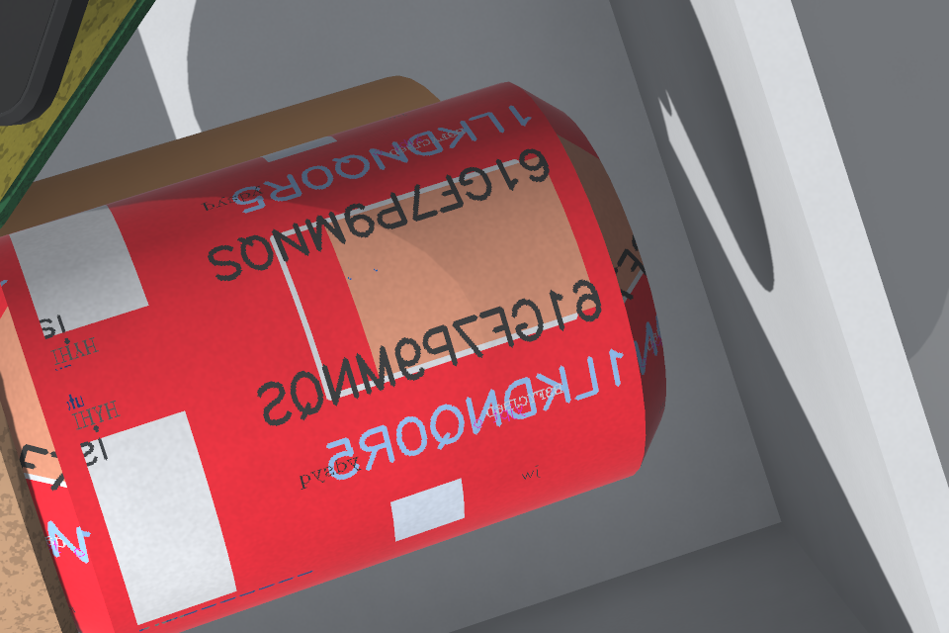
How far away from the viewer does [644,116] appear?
52.5 cm

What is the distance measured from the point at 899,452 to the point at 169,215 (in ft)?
0.357

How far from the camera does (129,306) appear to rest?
322 mm

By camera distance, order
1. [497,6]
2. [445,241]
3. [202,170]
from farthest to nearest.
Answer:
[497,6]
[202,170]
[445,241]

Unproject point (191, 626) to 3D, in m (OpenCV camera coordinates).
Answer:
(-0.042, 0.046, 0.343)

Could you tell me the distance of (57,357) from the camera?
318mm

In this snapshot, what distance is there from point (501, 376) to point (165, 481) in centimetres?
5.0

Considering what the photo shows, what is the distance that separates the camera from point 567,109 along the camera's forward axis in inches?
20.65

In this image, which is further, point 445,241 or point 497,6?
point 497,6

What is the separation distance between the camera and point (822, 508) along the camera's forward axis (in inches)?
16.60

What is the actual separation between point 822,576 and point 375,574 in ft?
0.375

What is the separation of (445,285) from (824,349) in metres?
0.057

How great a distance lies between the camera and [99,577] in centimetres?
32.1

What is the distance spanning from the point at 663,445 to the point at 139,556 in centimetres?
22.8

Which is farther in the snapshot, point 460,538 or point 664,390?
point 460,538

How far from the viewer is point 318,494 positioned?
32.6cm

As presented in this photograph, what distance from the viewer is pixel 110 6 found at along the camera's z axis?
0.403 meters

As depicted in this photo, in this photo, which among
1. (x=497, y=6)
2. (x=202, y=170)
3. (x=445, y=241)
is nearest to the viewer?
(x=445, y=241)

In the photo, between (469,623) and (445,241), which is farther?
(469,623)

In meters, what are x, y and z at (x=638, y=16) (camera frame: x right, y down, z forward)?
(0.033, -0.060, 0.462)

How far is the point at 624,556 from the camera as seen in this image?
53.3 centimetres

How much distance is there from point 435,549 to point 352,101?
12.9cm

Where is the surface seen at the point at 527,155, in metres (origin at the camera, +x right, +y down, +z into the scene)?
(0.008, -0.023, 0.335)
